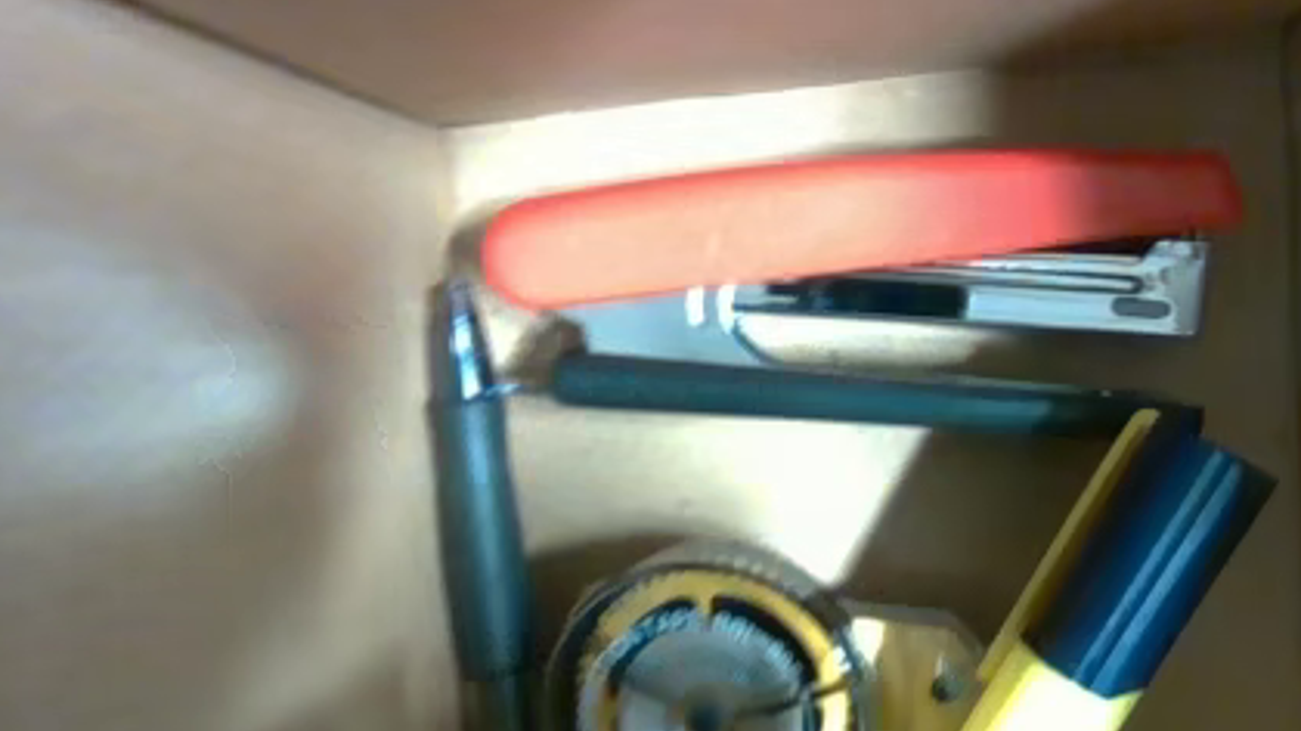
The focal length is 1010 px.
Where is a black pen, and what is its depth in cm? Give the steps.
Location: (484, 565)
Edges: (438, 523), (515, 513)
Size in the image = sqrt((515 - 438)^2 + (523 - 513)^2) = 78 px
Physical size ≈ 1.2 cm
Depth = focal length * physical size / size in the image = 1010 * 1.2 / 78 = 15.5 cm
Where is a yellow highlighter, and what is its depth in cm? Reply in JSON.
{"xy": [1172, 497], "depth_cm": 12.2}
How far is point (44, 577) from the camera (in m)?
0.087
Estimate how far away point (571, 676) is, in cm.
14.7
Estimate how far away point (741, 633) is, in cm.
14.3
